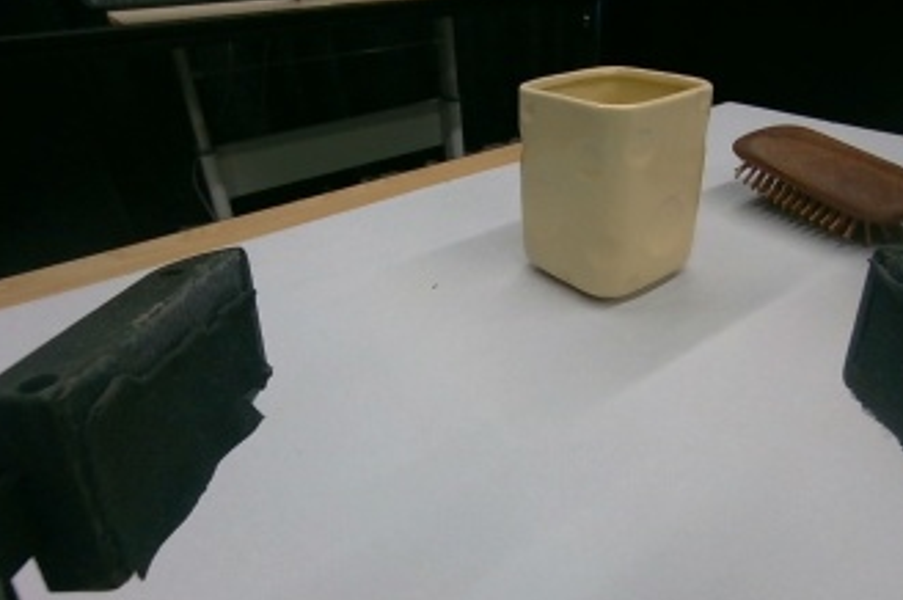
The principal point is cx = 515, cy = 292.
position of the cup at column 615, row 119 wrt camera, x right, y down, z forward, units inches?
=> [1.8, -3.2, 11.0]
